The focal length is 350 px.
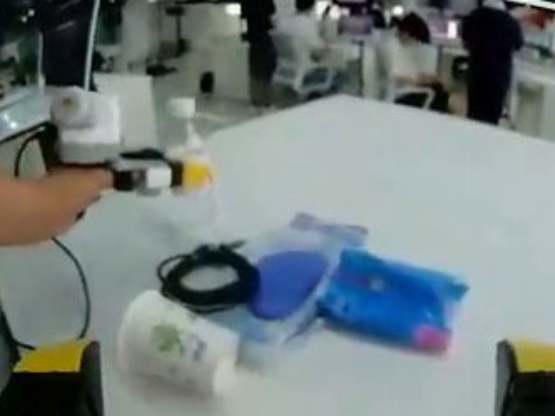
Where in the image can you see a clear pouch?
(283,279)

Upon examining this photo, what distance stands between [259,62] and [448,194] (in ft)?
11.381

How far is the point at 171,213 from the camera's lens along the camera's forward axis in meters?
0.522

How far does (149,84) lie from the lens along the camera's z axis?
2.016 m

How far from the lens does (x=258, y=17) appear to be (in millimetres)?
3340

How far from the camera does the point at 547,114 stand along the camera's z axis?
2.226 m

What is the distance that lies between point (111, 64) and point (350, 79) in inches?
145.75

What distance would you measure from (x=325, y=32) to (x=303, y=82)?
674 millimetres

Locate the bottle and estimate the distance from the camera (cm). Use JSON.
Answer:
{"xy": [183, 146], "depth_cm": 43.2}

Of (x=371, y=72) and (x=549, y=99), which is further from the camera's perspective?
(x=371, y=72)

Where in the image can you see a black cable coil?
(204, 278)

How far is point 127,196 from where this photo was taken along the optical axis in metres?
0.573

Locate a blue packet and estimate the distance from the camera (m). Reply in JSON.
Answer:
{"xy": [393, 296], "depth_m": 0.318}

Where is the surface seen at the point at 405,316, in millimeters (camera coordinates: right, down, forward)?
(115, 100, 298)

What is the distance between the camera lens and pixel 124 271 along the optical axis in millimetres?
398

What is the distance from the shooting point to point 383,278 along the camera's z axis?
329 mm

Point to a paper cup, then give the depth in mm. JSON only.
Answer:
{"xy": [176, 344], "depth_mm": 240}

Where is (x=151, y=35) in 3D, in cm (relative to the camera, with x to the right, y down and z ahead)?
(-203.8, -270.5, 491.2)

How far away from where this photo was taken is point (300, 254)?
1.332ft

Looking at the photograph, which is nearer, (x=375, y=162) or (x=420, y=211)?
(x=420, y=211)

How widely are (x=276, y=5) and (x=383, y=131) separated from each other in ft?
9.710

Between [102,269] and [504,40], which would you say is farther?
[504,40]
